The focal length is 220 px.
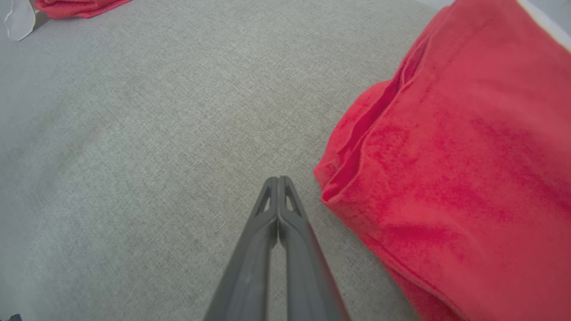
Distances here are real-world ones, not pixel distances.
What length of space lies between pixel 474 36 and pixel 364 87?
0.231ft

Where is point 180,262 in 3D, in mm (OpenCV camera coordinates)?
(-63, 52, 129)

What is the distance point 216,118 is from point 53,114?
16.3 cm

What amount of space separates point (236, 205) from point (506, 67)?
0.519ft

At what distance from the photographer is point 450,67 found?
101 mm

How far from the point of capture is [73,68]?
205 mm

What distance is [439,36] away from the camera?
10.1 centimetres

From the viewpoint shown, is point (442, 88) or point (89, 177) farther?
point (89, 177)

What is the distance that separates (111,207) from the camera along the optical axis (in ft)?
0.484

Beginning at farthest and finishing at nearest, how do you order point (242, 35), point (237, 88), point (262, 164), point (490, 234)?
1. point (242, 35)
2. point (237, 88)
3. point (262, 164)
4. point (490, 234)

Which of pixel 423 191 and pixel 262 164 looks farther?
pixel 262 164

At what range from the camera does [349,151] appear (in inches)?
4.33

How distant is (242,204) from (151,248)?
2.50 inches

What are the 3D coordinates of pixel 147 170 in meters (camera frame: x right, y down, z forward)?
(-0.098, -0.005, 0.153)

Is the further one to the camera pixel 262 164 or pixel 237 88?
pixel 237 88

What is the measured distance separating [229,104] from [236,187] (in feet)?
0.219

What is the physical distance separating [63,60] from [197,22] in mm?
149

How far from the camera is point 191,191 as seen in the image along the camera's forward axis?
143mm

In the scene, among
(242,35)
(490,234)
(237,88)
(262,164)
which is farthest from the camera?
(242,35)

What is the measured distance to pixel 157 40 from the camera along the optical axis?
20.3 centimetres

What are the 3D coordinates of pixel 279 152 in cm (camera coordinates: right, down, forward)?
(-0.4, -1.6, 14.6)

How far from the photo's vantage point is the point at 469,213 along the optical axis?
0.092 m

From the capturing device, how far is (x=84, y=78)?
0.197m
